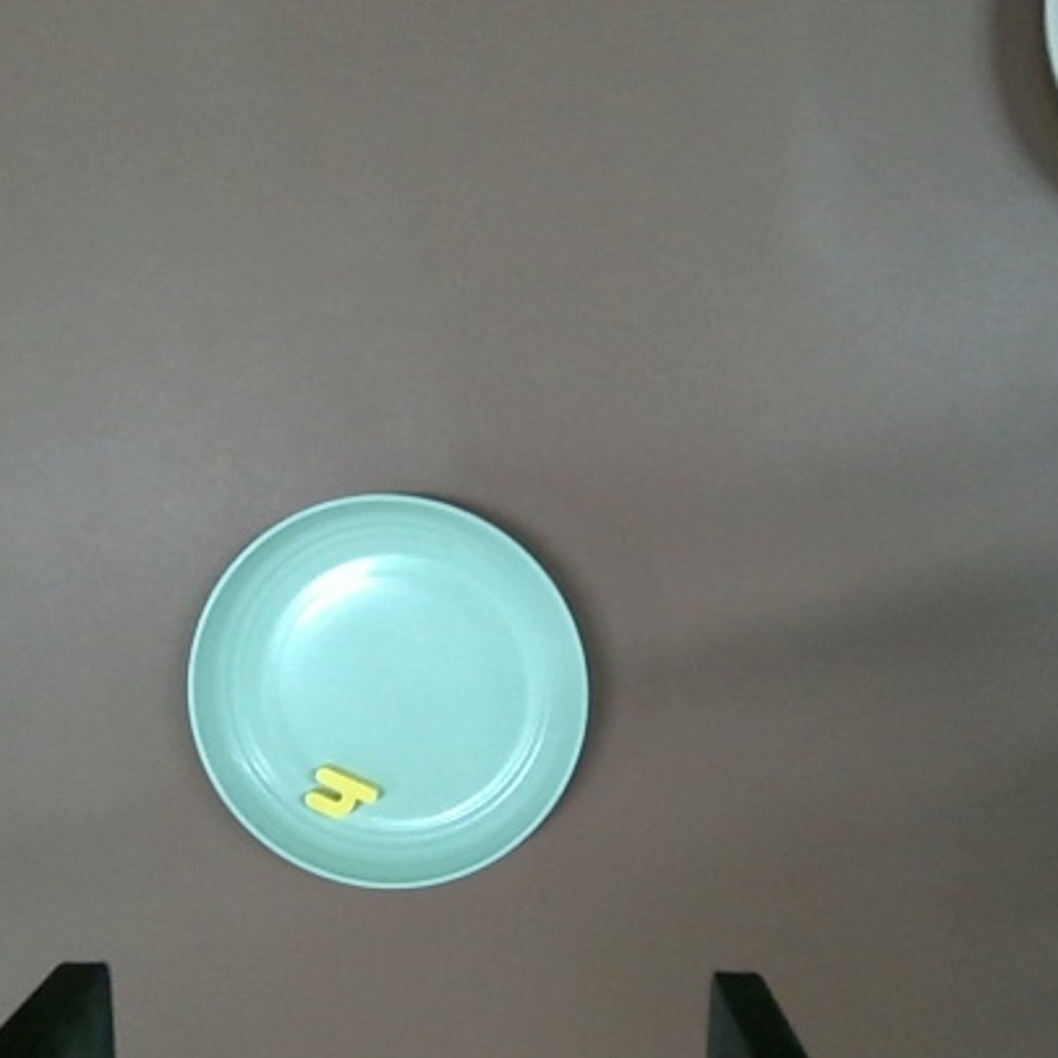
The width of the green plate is 19.9 centimeters.
